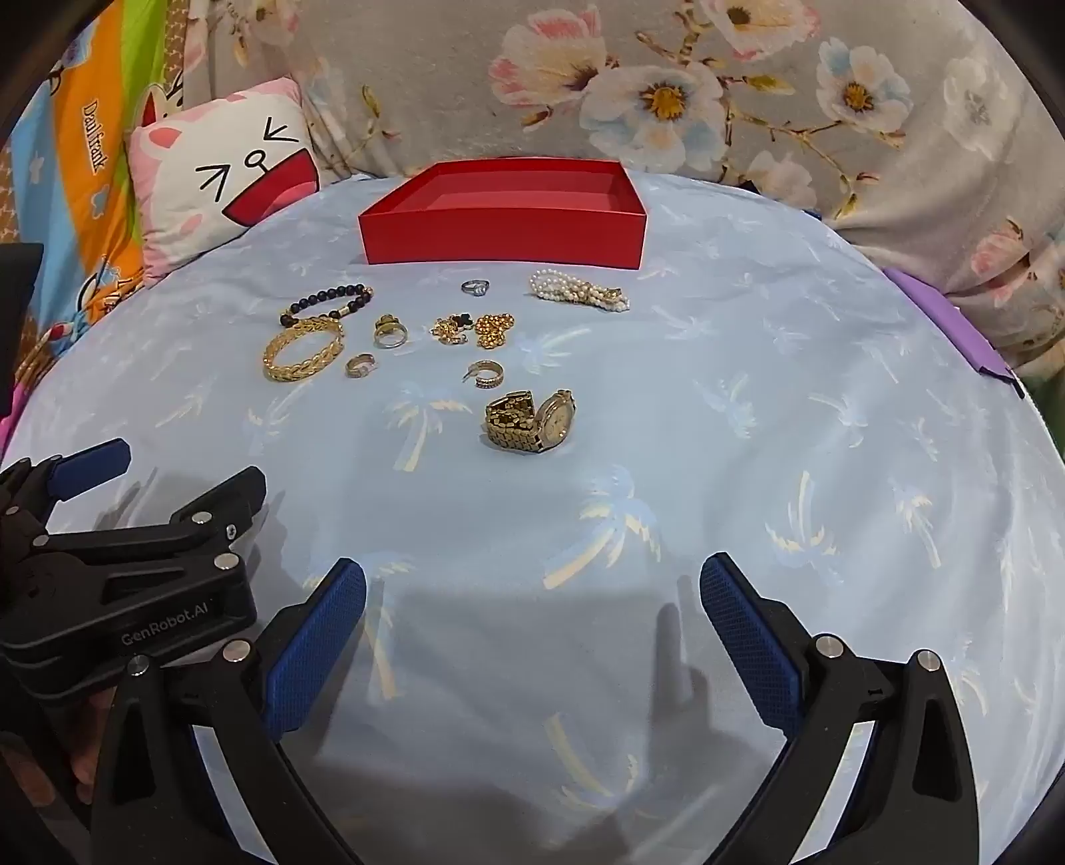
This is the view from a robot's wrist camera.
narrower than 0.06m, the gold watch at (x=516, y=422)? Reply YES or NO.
YES.
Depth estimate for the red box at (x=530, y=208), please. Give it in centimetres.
27.8cm.
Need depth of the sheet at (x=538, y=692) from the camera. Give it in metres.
0.109m.
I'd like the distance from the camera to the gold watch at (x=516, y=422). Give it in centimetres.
17.2cm.
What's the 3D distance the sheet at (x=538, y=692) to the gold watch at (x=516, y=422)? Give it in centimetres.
10.6cm.
